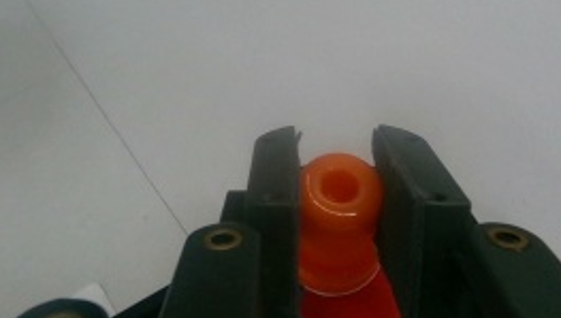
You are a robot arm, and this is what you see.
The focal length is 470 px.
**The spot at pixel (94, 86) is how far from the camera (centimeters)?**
20.2

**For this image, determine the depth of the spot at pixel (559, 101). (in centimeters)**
17.0

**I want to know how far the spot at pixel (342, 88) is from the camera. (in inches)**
7.3

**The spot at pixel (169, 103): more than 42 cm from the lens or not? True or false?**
False.

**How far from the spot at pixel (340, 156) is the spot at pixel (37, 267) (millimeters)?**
111

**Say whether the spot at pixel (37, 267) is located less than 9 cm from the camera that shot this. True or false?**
False.

